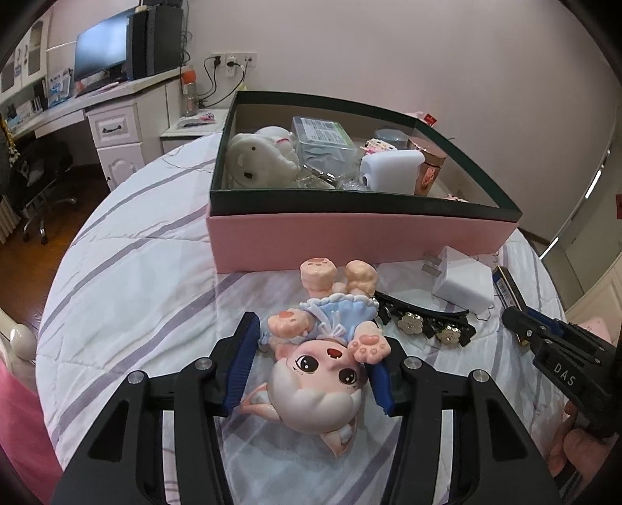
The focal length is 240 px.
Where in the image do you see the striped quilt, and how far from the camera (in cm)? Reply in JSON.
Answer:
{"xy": [128, 272], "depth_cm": 12.4}

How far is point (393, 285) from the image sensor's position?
157 mm

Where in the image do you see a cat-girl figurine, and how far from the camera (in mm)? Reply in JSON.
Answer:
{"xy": [323, 350], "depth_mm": 86}

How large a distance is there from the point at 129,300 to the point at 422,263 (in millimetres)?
208

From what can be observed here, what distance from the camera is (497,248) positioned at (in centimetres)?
19.8

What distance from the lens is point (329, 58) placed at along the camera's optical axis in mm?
917

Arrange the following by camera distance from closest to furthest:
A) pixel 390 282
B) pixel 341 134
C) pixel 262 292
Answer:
1. pixel 262 292
2. pixel 390 282
3. pixel 341 134

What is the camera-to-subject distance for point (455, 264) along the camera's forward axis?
155 millimetres

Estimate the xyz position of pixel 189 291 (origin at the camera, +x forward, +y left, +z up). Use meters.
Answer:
(0.126, 0.067, -0.021)

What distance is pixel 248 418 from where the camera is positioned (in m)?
0.089

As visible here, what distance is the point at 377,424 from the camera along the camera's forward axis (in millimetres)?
95

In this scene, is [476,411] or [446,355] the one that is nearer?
[476,411]

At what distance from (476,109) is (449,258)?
5.236ft

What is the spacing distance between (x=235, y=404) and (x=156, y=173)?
22.4cm

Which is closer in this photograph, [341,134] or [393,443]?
[393,443]

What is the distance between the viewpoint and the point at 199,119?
0.918 metres

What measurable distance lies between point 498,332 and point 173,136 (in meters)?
1.218

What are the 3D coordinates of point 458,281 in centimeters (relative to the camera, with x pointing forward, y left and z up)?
(14.6, -10.9, -1.8)

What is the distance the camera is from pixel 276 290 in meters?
0.139
